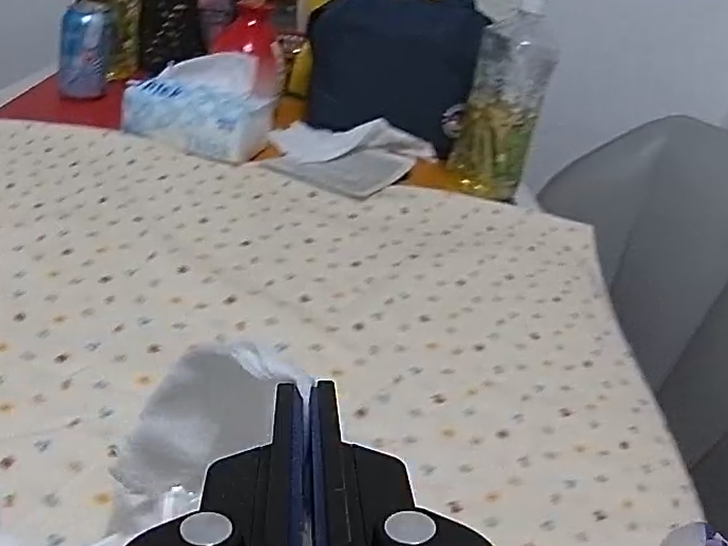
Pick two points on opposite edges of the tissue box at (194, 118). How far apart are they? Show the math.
True size ≈ 6.9 cm
Edges: (184, 150), (205, 85)
Apparent size = √((205 - 184)² + (150 - 85)²) = 68 px
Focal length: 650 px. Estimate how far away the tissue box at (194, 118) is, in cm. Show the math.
Distance from the camera = focal length × true size / apparent size = 650 × 6.9 / 68 = 66.0 cm
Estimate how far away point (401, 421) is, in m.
0.367
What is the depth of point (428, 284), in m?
0.514
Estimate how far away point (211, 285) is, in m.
0.456
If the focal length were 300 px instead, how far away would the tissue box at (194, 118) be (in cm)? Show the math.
Distance from the camera = focal length × true size / apparent size = 300 × 6.9 / 68 = 30.4 cm
